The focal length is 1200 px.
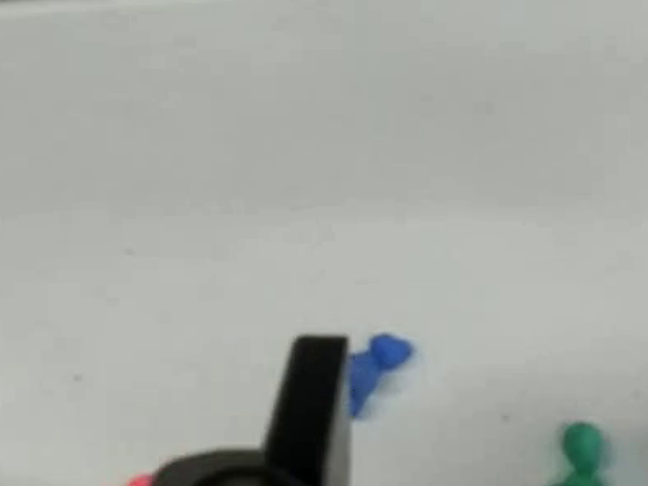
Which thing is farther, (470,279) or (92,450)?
(92,450)

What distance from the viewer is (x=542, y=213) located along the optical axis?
23.5 cm

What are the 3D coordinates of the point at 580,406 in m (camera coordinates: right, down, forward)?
(0.054, 0.034, 0.248)

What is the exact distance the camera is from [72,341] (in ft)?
0.845

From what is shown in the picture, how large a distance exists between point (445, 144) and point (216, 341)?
64 mm

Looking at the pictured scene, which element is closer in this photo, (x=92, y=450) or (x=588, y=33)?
(x=588, y=33)

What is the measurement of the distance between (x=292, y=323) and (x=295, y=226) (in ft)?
0.070

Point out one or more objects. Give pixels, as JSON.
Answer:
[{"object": "blue cereal", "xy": [369, 372]}]

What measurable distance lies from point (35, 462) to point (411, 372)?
0.283 feet

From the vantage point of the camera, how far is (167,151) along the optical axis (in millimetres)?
240

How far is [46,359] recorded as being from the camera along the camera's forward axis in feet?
0.852

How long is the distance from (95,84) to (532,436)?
11.4 centimetres

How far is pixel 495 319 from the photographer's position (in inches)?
9.59

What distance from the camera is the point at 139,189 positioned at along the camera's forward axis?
9.59 inches

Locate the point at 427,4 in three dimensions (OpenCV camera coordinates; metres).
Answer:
(0.020, -0.044, 0.224)

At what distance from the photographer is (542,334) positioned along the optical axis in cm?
24.3

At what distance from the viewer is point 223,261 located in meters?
0.247
